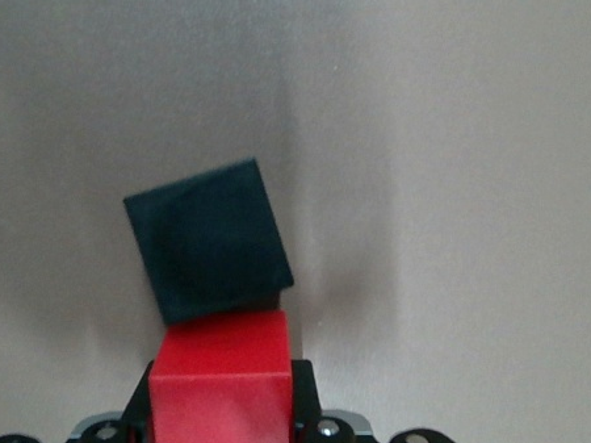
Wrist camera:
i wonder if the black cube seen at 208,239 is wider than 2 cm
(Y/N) Y.
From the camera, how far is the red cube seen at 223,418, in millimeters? 118 mm.
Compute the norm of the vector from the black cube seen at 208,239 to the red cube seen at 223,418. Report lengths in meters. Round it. 0.04 m.
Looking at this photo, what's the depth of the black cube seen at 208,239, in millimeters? 125 mm.
